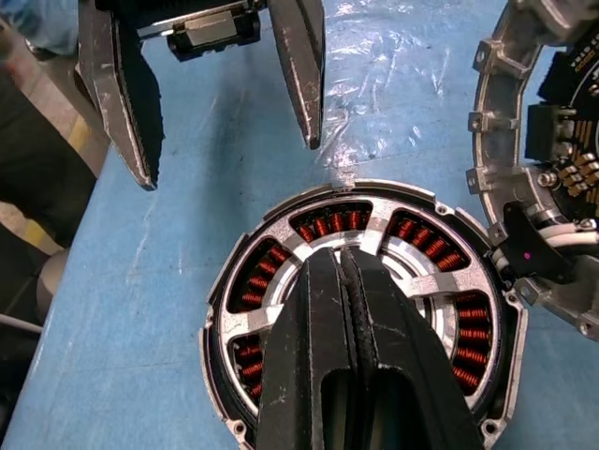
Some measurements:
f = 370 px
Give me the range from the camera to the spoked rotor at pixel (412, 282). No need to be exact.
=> The distance between the lens and the spoked rotor at pixel (412, 282) is 0.11 meters.
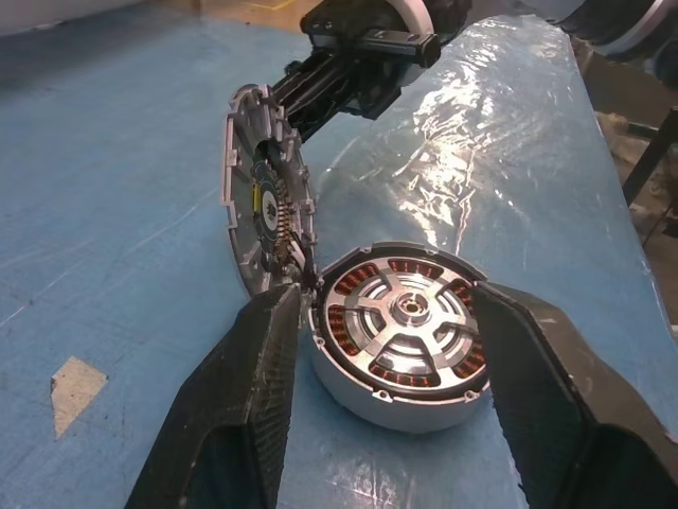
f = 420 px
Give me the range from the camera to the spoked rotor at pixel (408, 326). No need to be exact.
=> The distance between the lens and the spoked rotor at pixel (408, 326) is 0.19 meters.
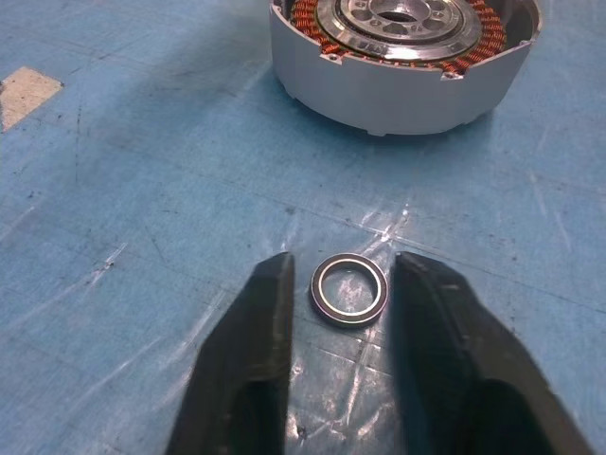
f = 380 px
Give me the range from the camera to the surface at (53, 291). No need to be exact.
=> The distance between the lens and the surface at (53, 291) is 0.10 meters.
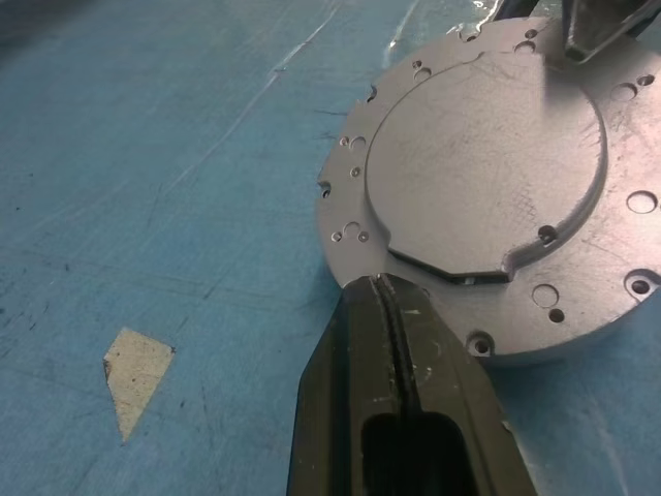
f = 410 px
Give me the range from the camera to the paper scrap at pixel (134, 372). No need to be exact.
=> The distance between the lens and the paper scrap at pixel (134, 372) is 0.13 meters.
